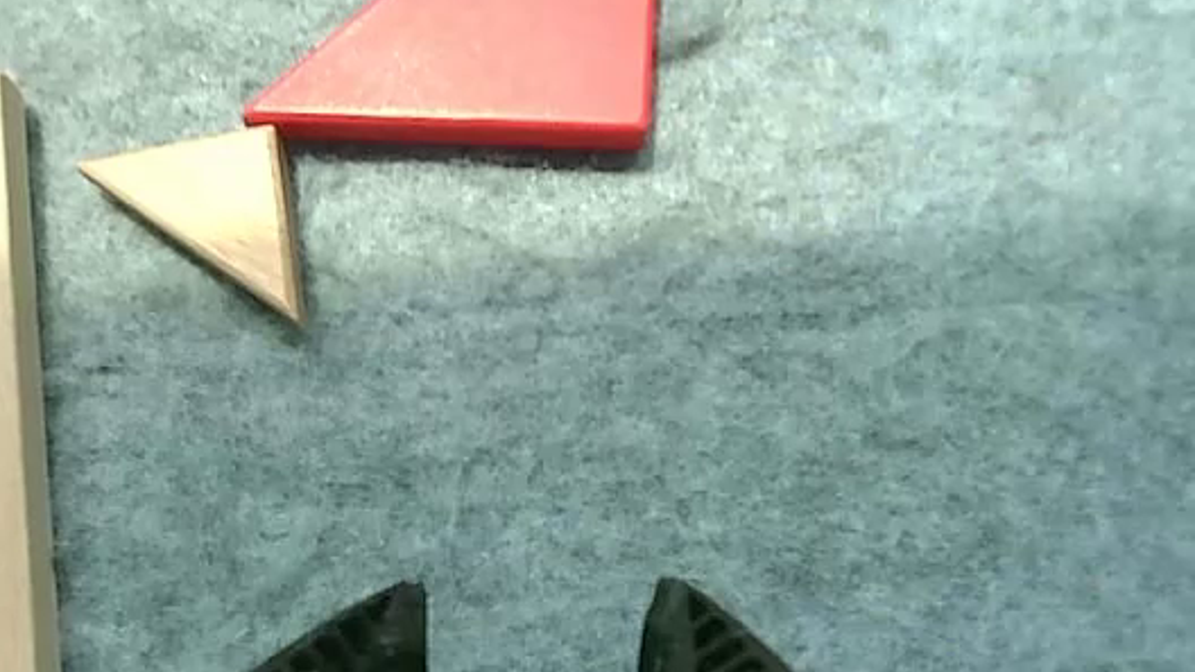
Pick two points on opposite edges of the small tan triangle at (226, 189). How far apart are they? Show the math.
Actual size: about 2.4 cm
Endpoints: (188, 248), (268, 127)
Size in the image = sqrt((268 - 188)^2 + (248 - 127)^2) = 145 px
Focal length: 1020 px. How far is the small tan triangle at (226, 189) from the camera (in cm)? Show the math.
Distance = focal length * actual size / size in the image = 1020 * 2.4 / 145 = 16.9 cm
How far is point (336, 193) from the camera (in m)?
0.178
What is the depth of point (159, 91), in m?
0.183
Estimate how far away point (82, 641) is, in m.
0.168
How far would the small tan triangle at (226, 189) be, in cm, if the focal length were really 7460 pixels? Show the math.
Distance = focal length * actual size / size in the image = 7460 * 2.4 / 145 = 123.5 cm
